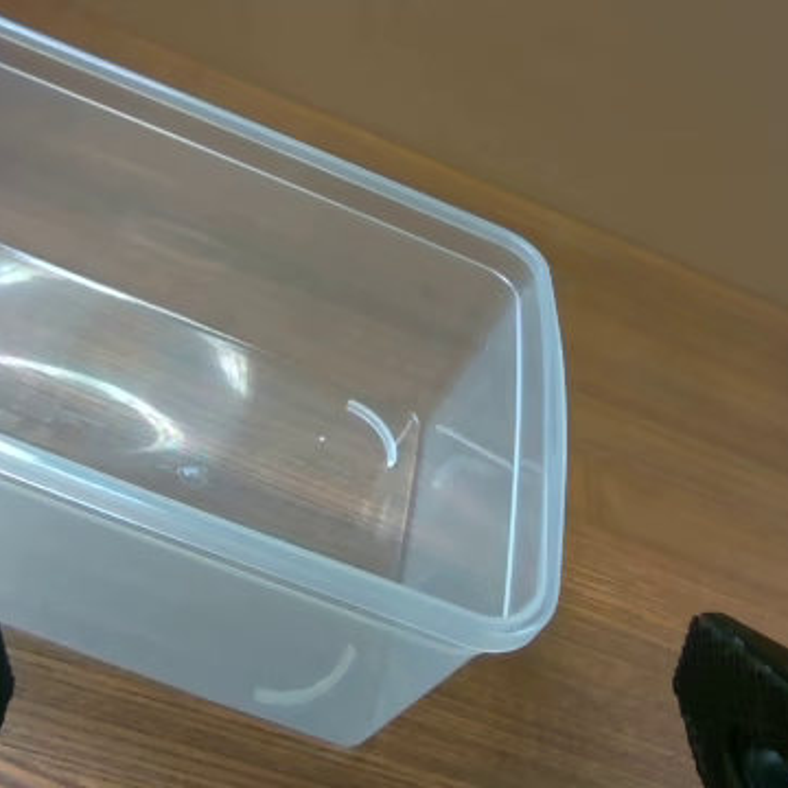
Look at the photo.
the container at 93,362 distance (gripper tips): 0.234 metres.
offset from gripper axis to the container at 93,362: Left: 0.107 metres, down: 0.047 metres.
